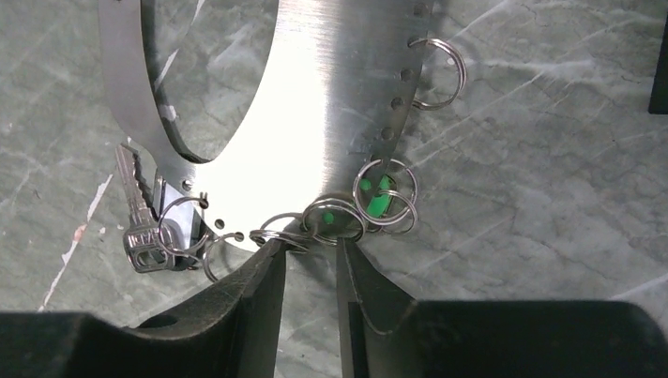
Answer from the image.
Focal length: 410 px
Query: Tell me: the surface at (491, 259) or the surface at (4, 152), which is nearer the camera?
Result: The surface at (491, 259).
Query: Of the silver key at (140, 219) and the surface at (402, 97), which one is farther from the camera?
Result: The silver key at (140, 219).
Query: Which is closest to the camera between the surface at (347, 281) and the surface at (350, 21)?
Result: The surface at (347, 281).
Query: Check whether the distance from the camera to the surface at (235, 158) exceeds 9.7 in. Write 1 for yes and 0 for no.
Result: 0
